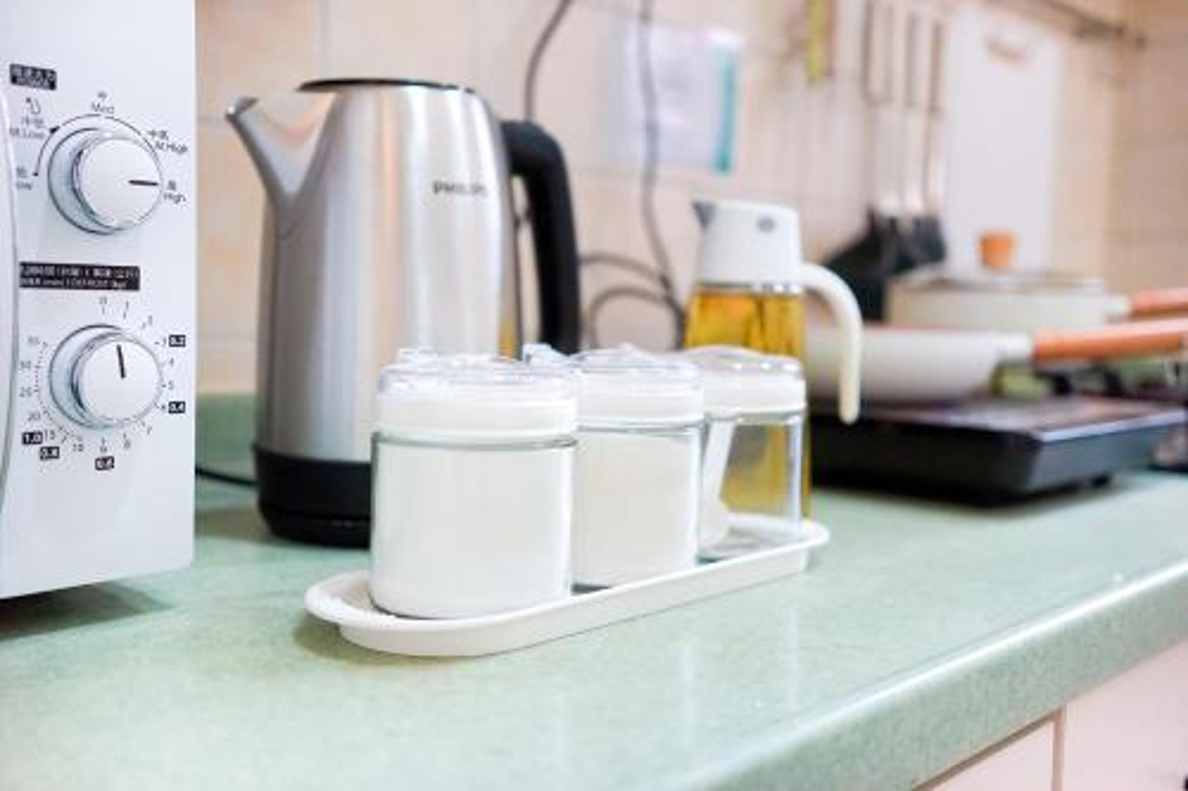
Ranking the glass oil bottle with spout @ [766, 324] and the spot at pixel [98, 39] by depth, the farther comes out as the glass oil bottle with spout @ [766, 324].
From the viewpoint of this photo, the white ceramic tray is 86.4 centimeters away.
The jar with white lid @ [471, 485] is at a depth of 84.6 centimeters.
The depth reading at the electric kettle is 100.8 centimeters.
